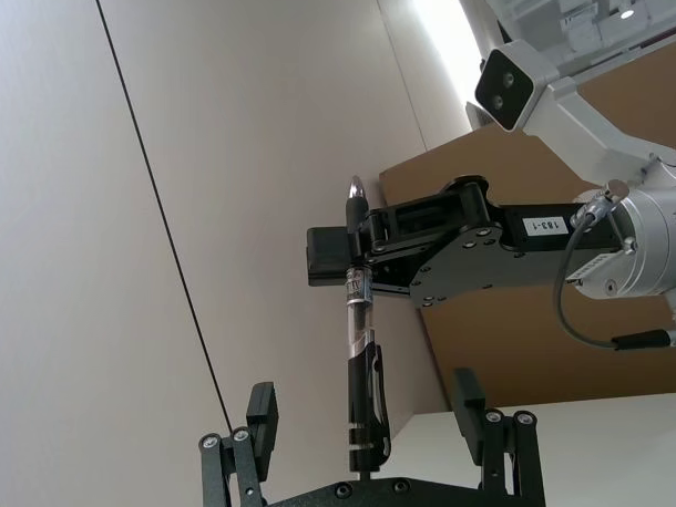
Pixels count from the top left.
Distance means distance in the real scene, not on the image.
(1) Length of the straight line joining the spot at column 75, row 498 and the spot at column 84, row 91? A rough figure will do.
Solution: approximately 41 centimetres
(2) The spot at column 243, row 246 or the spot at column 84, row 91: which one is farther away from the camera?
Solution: the spot at column 243, row 246
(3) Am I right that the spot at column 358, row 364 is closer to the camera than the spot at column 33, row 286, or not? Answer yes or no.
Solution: yes
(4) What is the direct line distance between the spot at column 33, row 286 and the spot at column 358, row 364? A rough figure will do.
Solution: approximately 37 centimetres
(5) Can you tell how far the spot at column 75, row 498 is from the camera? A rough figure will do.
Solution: approximately 39 centimetres
